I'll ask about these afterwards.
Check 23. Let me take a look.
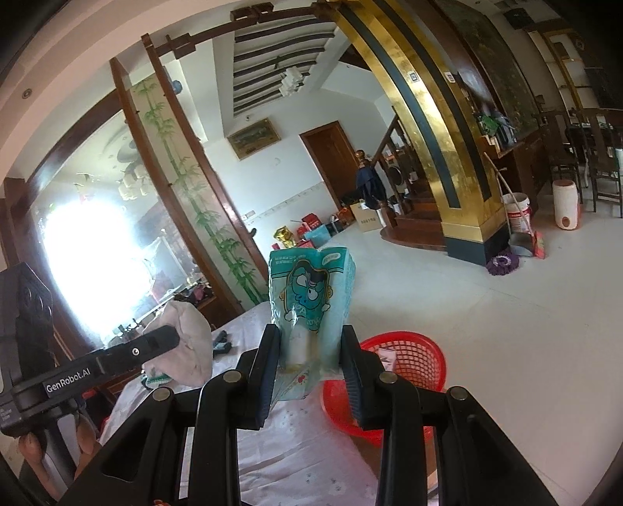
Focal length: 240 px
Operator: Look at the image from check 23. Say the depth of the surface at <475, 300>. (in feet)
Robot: It's roughly 4.3 feet from the lens.
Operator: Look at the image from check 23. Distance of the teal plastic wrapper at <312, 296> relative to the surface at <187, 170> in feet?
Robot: Approximately 4.3 feet.
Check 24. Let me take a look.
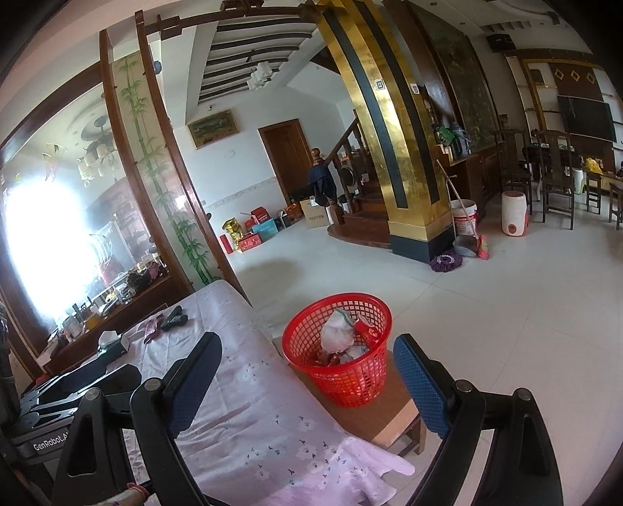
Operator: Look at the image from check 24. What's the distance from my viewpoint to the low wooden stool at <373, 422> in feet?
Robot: Its depth is about 1.3 feet.
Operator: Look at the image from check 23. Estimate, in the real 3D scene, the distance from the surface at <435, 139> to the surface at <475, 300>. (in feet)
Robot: Looks like 3.8 feet.
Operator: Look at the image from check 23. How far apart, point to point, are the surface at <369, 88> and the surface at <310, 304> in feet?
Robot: It comes to 18.8 feet.
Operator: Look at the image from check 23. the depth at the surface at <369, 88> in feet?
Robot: Somewhere near 13.2 feet.
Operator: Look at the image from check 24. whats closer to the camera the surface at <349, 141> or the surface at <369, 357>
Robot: Looks like the surface at <369, 357>.
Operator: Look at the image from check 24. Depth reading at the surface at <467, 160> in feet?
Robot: About 5.9 feet from the camera.
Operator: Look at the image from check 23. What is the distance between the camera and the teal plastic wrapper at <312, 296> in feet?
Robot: Approximately 0.4 feet.
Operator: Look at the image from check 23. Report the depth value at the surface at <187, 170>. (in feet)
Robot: It's roughly 3.6 feet from the lens.
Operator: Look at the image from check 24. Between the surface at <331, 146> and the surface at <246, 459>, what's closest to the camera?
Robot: The surface at <246, 459> is closer to the camera.
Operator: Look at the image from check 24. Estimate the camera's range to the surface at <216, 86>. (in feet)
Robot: It's about 9.6 feet away.
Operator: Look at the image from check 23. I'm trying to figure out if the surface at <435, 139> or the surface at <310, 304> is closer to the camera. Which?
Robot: The surface at <310, 304> sits closer.
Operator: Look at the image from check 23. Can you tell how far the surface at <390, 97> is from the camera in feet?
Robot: 4.7 feet, roughly.
